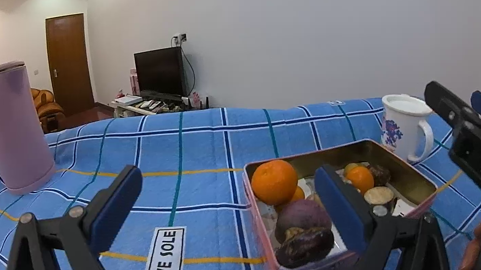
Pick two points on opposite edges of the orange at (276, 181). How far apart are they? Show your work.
Real size ≈ 4.6 cm
Endpoints: (252, 190), (297, 175)
Size in pixels = √((297 − 252)² + (190 − 175)²) = 47 px
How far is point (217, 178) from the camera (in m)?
0.292
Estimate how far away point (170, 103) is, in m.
1.862
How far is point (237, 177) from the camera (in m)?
0.290
